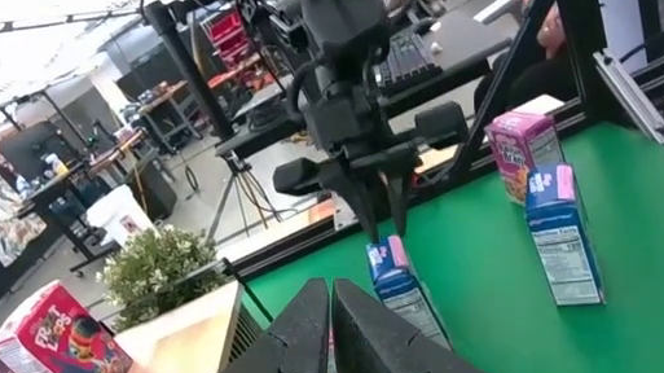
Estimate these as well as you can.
how long is the blue cereal box near column 555, row 218
Report lengths in cm.
Answer:
13.7 cm
